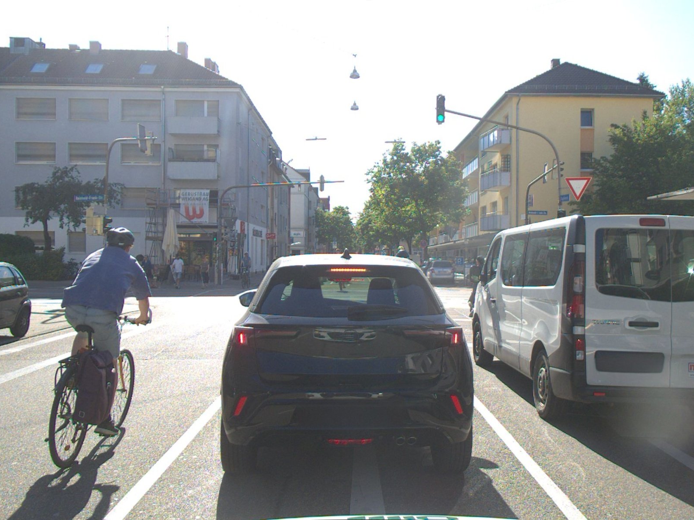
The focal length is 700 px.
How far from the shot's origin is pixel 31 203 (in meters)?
38.2

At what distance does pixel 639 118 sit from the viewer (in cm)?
4673

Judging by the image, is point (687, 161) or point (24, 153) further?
point (24, 153)

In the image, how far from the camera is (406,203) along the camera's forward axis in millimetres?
58054

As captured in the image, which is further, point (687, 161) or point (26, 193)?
point (687, 161)

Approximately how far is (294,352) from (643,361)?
3.25 m

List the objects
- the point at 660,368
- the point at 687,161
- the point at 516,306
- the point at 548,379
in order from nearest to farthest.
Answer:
the point at 660,368 < the point at 548,379 < the point at 516,306 < the point at 687,161

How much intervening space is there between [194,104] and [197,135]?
2.50 metres

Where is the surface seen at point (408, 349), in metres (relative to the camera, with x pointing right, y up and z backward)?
(0.39, -0.55, -4.49)

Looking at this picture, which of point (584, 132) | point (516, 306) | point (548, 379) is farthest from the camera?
point (584, 132)

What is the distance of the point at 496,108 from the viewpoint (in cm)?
5017

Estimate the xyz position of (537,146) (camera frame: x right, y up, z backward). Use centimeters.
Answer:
(1285, 729, -4682)

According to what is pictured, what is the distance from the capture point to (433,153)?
56940mm

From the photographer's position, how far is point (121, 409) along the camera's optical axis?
20.7 feet

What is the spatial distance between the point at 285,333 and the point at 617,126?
142 ft

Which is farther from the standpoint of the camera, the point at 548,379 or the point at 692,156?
the point at 692,156

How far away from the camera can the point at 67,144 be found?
154ft

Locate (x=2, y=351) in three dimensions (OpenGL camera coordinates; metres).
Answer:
(-5.80, -1.47, -11.97)

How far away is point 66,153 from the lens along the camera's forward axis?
154ft

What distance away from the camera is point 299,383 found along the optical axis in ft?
15.1

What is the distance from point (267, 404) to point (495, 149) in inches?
1884

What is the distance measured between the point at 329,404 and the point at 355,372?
27 centimetres

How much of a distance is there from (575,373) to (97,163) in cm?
4569
